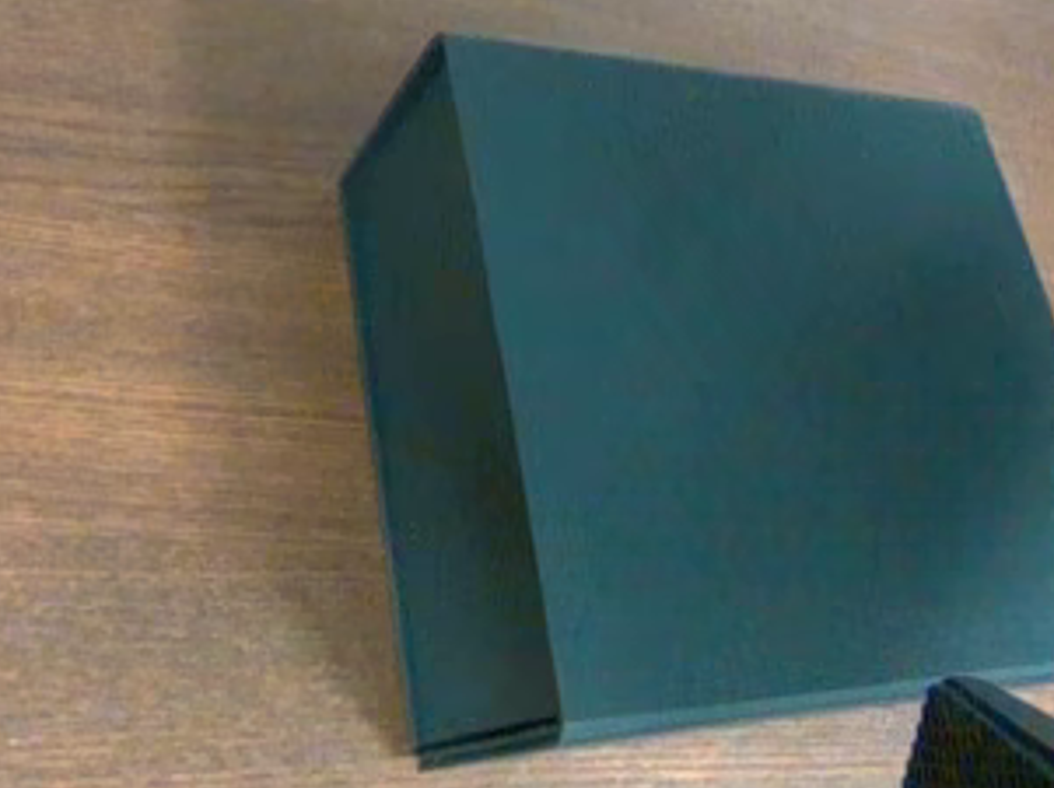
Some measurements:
Prompt: How far away from the viewer does the box sit?
Response: 11.1 in

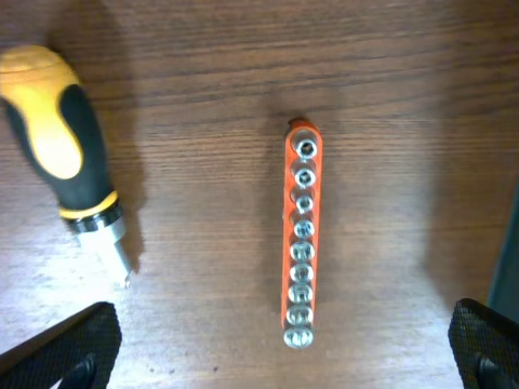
Prompt: How far away from the viewer does the yellow-and-black stubby screwdriver sit?
Response: 4.9 in

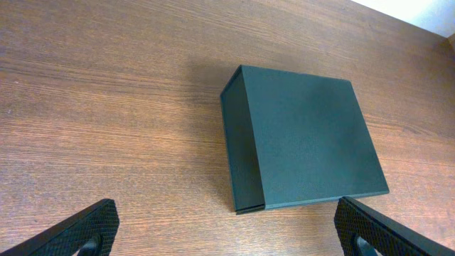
Prompt: How far away from the viewer does the box sit?
Response: 11.1 in

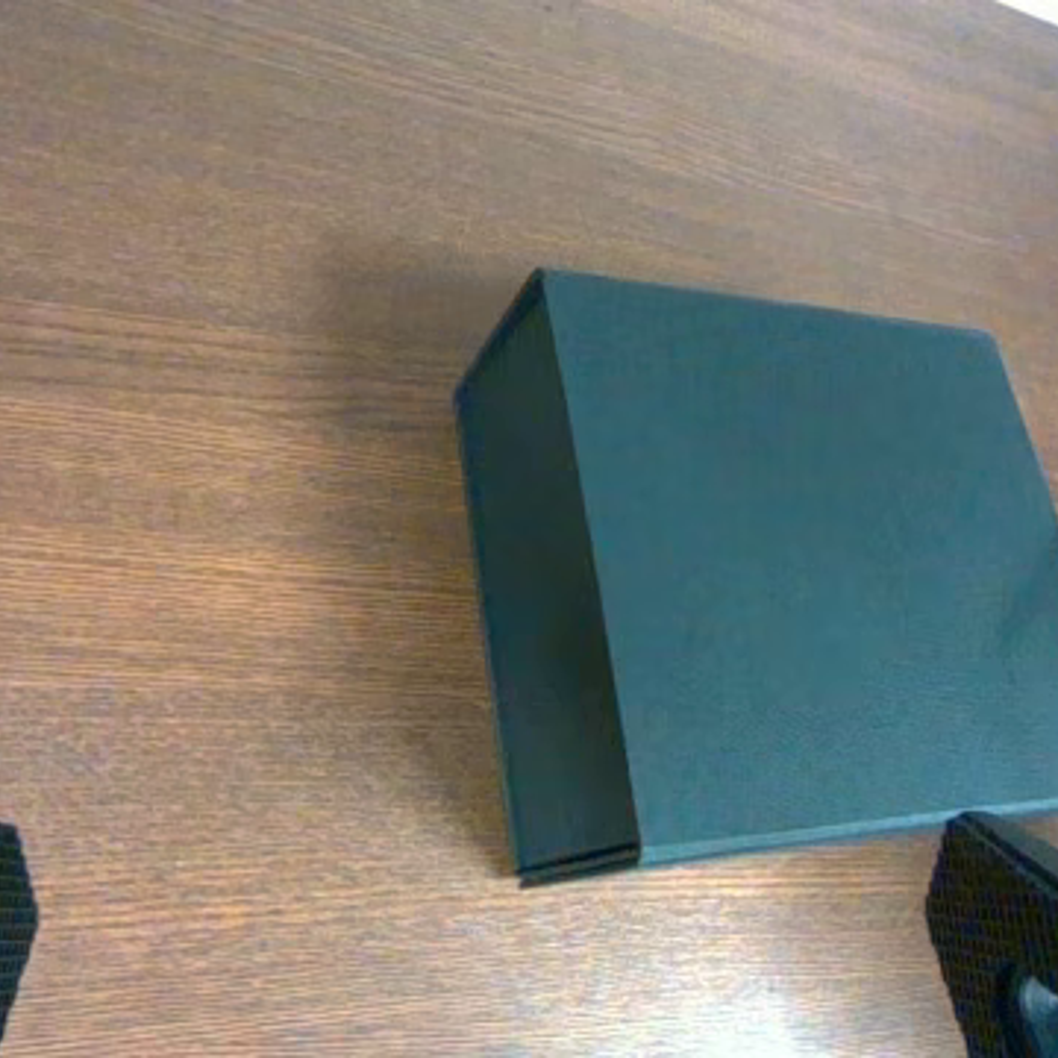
Prompt: How far away from the viewer does the box sit?
Response: 11.1 in

